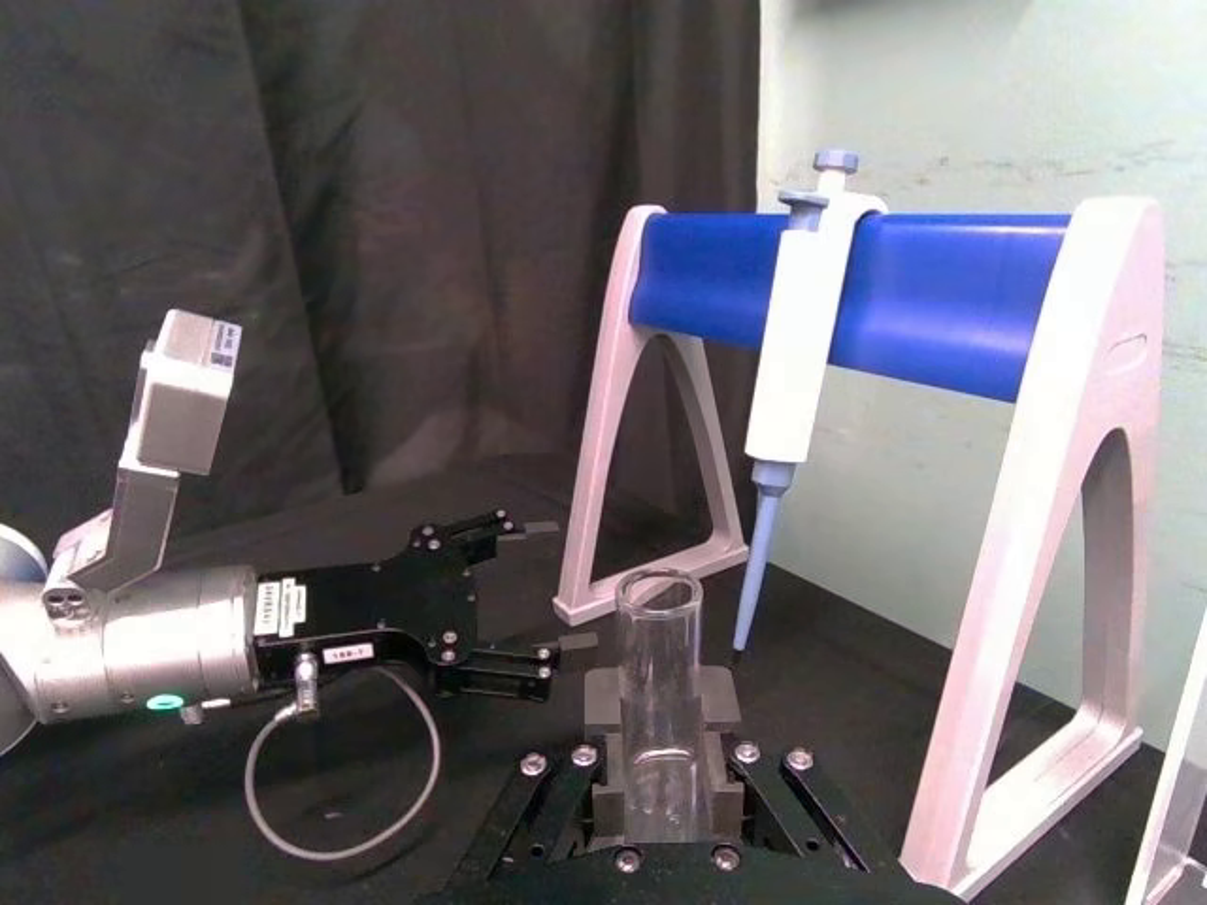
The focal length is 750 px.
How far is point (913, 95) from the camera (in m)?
0.69
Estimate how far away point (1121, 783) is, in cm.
36.5
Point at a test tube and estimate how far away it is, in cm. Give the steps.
Location: (655, 677)
Opposite edges: (621, 707), (701, 705)
Apparent size = sqrt((701 - 621)**2 + (707 - 705)**2) = 80 px
Actual size ~ 1.5 cm
Depth = focal length * actual size / apparent size = 750 * 1.5 / 80 = 14.1 cm
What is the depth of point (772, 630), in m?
0.51
